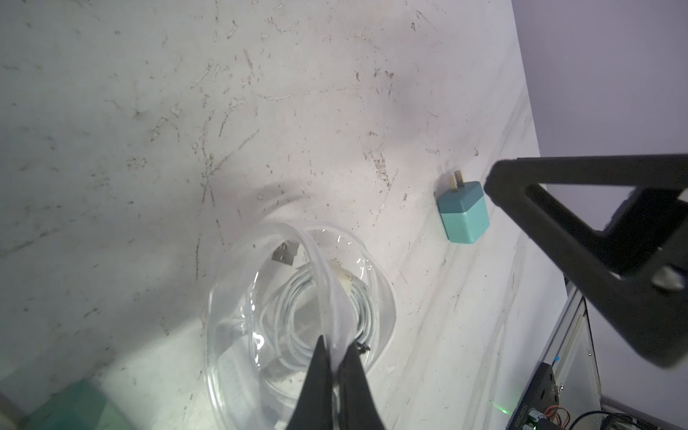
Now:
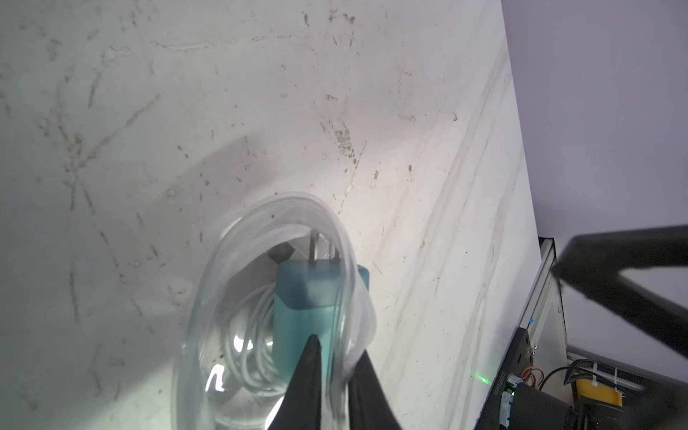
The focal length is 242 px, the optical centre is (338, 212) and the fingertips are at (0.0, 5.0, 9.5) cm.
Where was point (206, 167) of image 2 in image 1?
[283, 180]
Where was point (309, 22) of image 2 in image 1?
[359, 78]
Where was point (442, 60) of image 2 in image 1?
[465, 105]
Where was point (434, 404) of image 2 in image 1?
[451, 418]
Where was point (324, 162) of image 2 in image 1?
[365, 183]
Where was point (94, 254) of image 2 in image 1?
[211, 234]
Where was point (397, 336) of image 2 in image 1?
[418, 342]
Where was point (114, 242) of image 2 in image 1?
[223, 227]
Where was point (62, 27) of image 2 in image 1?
[211, 86]
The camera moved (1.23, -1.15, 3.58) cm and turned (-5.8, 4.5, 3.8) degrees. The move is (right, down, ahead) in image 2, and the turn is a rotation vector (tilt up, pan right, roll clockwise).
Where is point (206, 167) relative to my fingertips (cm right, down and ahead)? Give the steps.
Match in image 1: (283, 180)
Lens distortion: small
Without the rotation = (283, 180) rotated by (5.8, -4.5, -3.8) degrees = (258, 158)
Shift in x = 258 - 206 = 52 px
Pixels from centre = 258 - 338 = -80 px
Depth = (focal length · move right - pixels from centre · move ahead) / shift = (242 · 1.23 - (-80) · 3.58) / 52 = (297.66 - (-286.4)) / 52 = 584.06 / 52 = 11.2 cm
Right of the camera ≈ -6.1 cm
Down from the camera ≈ -1.9 cm
From the fingertips = (right, down, depth) - fingertips = (-6.1, -1.9, 11.2) - (0.0, 5.0, 9.5) = (-6.1, -6.9, 1.7) cm
Between the fingers? no
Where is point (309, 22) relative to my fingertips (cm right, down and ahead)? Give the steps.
Match in image 1: (359, 78)
Lens distortion: small
Without the rotation = (359, 78) rotated by (5.8, -4.5, -3.8) degrees = (330, 44)
Shift in y = 44 - 22 = 22 px
Pixels from centre = 44 - 212 = -168 px
Depth = (focal length · move down - pixels from centre · move ahead) / shift = (242 · (-1.15) - (-168) · 3.58) / 22 = (-278.3 - (-601.44)) / 22 = 323.14 / 22 = 14.7 cm
Right of the camera ≈ -1.7 cm
Down from the camera ≈ -10.8 cm
From the fingertips = (right, down, depth) - fingertips = (-1.7, -10.8, 14.7) - (0.0, 5.0, 9.5) = (-1.7, -15.8, 5.2) cm
Between the fingers? no
